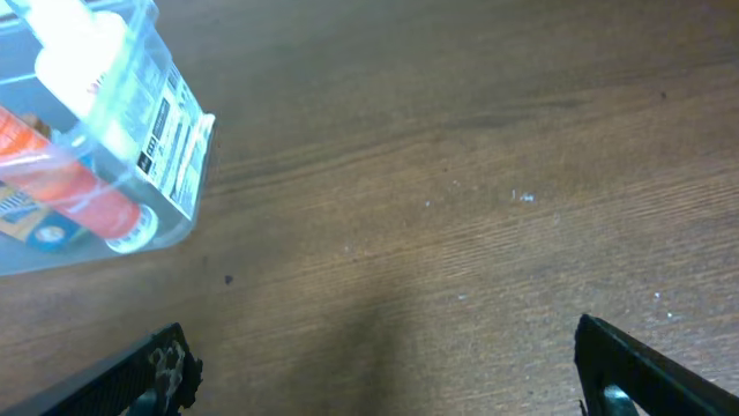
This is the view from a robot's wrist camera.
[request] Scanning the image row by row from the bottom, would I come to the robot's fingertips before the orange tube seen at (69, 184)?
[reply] Yes.
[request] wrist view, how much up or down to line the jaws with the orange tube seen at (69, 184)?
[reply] Up: 0.006 m.
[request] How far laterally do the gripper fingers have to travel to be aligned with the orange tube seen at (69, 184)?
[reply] Left: 0.145 m.
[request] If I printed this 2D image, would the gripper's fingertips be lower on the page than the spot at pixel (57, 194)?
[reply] Yes.
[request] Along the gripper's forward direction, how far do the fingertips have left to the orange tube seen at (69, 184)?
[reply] 0.096 m.
